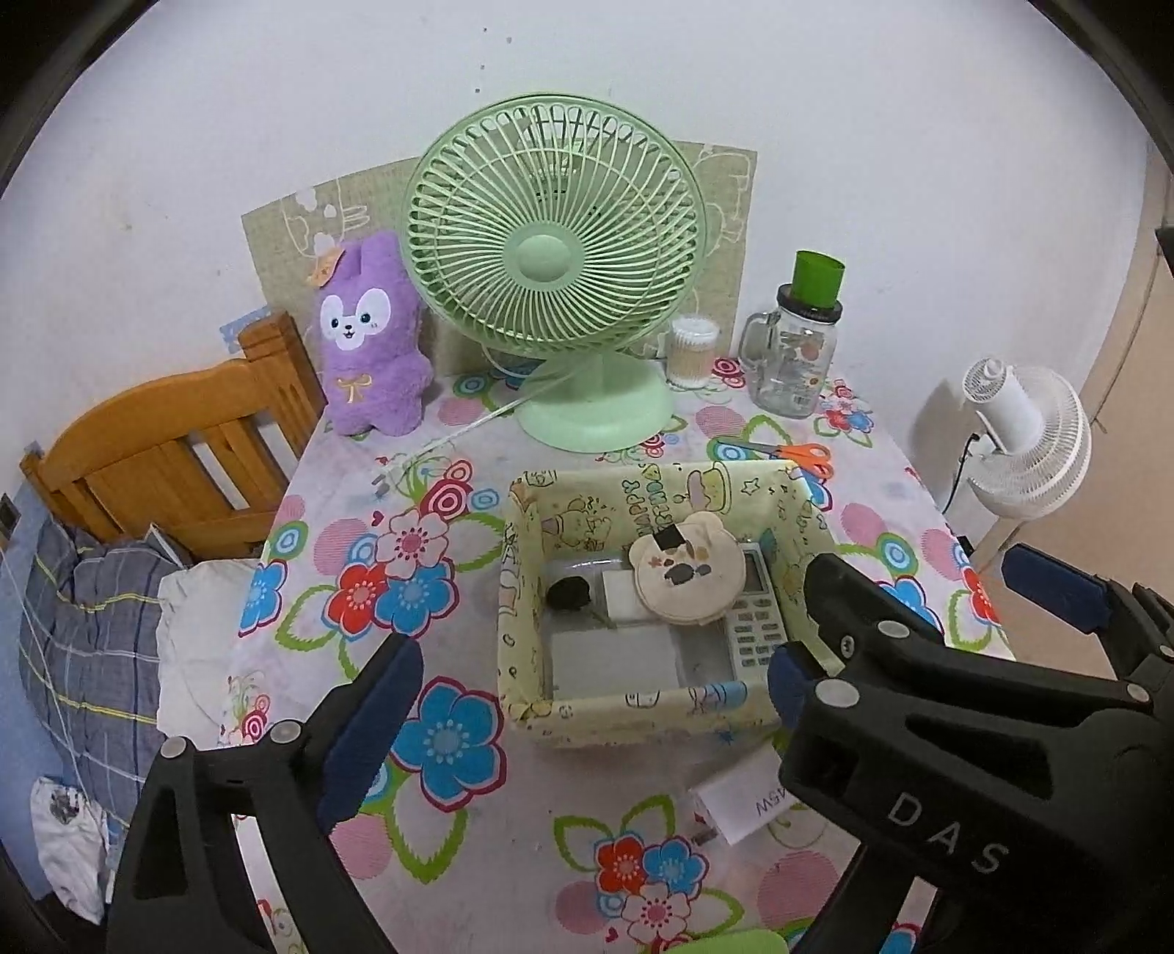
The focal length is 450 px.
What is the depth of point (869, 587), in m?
0.091
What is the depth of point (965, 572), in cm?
33.2
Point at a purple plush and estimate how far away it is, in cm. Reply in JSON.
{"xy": [376, 376], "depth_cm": 41.5}
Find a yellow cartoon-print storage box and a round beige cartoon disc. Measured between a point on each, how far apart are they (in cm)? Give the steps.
Yellow cartoon-print storage box: pixel (588, 511), depth ≈ 30.3 cm
Round beige cartoon disc: pixel (690, 581), depth ≈ 28.1 cm
Difference in the image plane ≈ 7.9 cm
Depth difference = 30.3 − 28.1 = 2.2 cm
Straight-line distance = √(difference in the image plane² + depth difference²) = √(7.9² + 2.2²) = 8.2 cm
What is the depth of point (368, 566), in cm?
35.5
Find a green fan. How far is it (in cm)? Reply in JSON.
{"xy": [556, 220], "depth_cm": 23.2}
